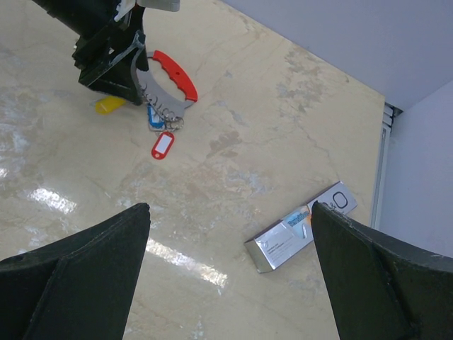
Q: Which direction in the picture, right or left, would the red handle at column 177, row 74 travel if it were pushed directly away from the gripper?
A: left
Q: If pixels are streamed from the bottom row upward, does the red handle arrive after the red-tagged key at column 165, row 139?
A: yes
